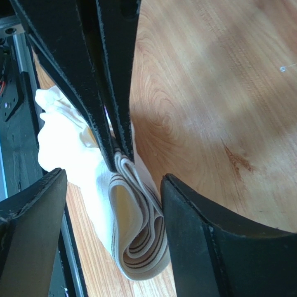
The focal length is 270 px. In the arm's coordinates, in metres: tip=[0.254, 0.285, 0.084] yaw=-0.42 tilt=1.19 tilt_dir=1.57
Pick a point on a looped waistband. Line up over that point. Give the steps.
Looped waistband: pixel (137, 229)
Going straight down, the gripper lands at: (111, 178)
Gap right in the picture: about 0.013 m
Gap up in the picture: about -0.027 m
Picture right, in the arm's axes = (cos(yaw), sin(yaw)) = (cos(-0.42), sin(-0.42)) = (0.913, -0.408)
Picture up, in the arm's axes = (-sin(yaw), cos(yaw)) = (0.408, 0.913)
Move = gap right * picture right + gap up * picture up = 0.013 * (0.913, -0.408) + (-0.027) * (0.408, 0.913) = (0.001, -0.030) m
New position = tip + move = (0.254, 0.285) + (0.001, -0.030) = (0.255, 0.255) m
Length of the move = sqrt(0.001^2 + (-0.030)^2) = 0.030 m
Lined up to begin with (within 0.02 m)? 0.030 >= 0.02, so no
